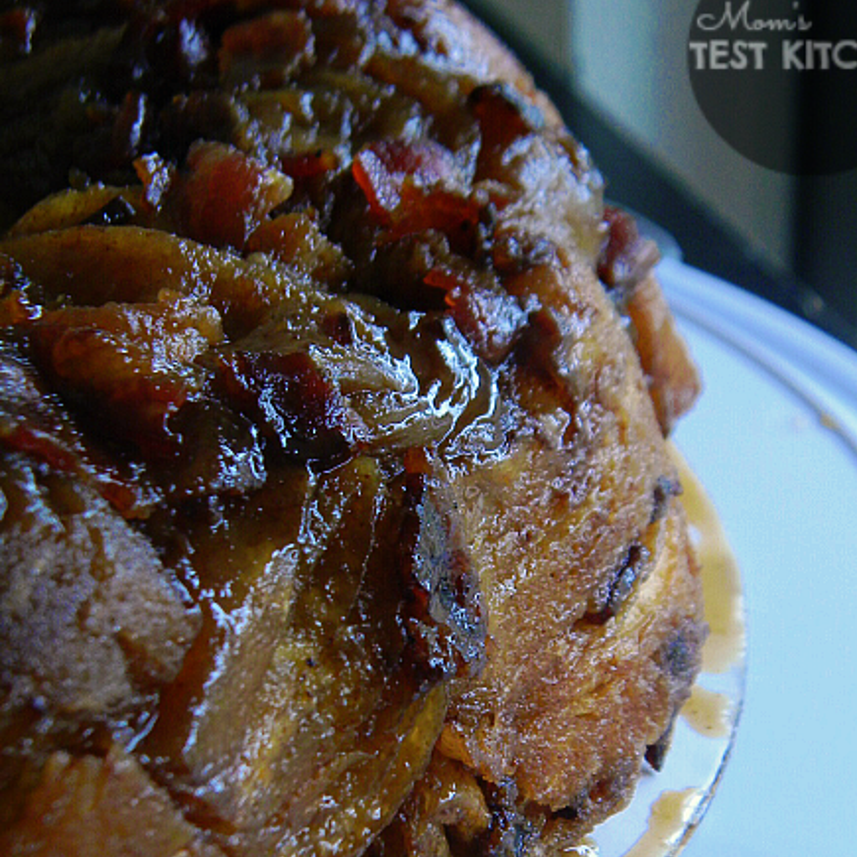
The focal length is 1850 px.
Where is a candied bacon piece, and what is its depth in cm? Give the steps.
Location: (127, 361)
Edges: (32, 349), (201, 375)
Span in the image = sqrt((201 - 32)**2 + (375 - 349)**2) = 171 px
Real span ~ 2.5 cm
Depth = focal length * real span / span in the image = 1850 * 2.5 / 171 = 27.0 cm
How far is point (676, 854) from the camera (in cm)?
31.0
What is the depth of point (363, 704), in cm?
27.8
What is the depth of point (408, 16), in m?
0.323
